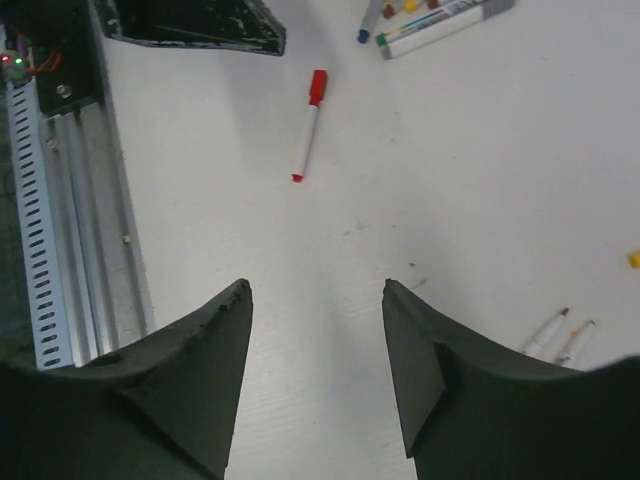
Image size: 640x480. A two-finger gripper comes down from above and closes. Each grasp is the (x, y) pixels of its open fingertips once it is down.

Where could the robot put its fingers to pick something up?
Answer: [[288, 92], [346, 101]]

